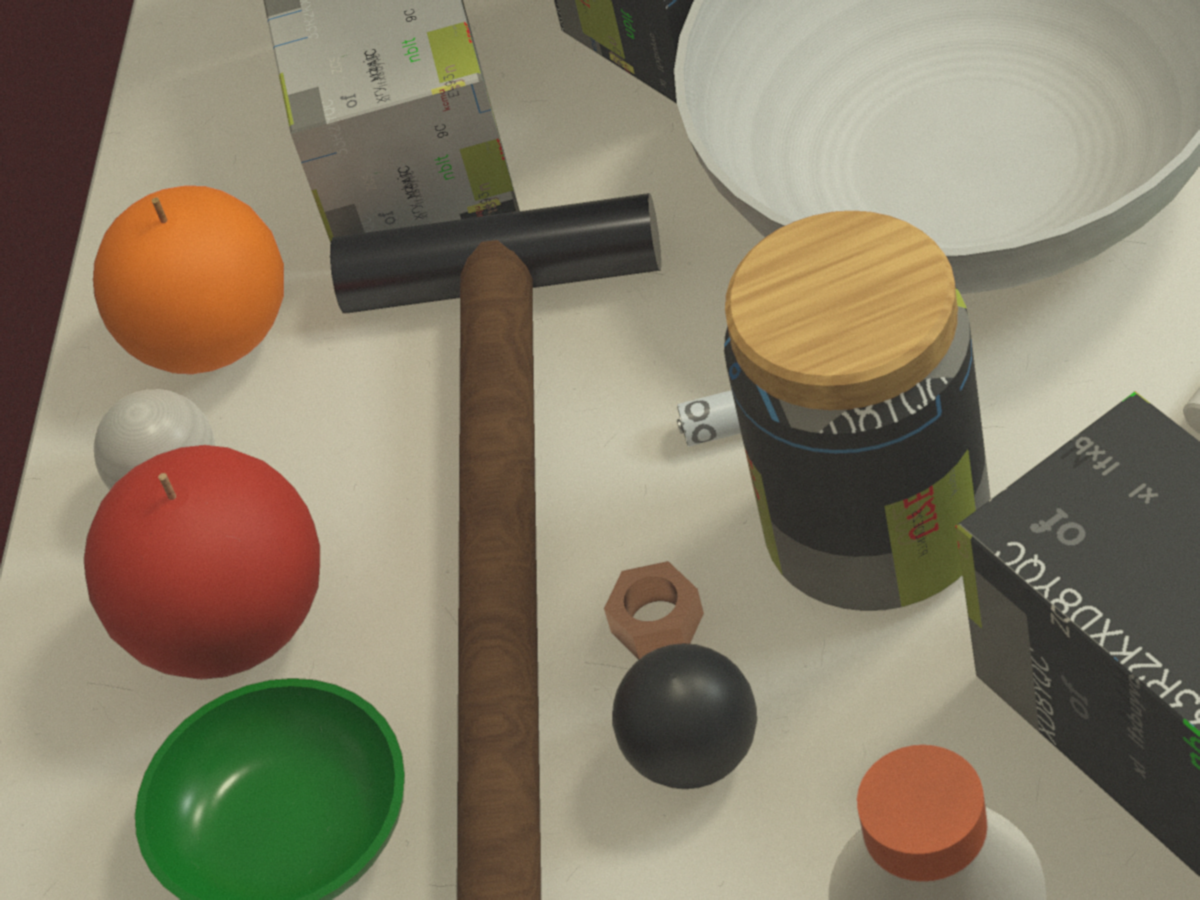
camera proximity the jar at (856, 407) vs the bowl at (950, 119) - the jar
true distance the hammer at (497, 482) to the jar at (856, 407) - 5.9in
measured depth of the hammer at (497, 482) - 37.1in
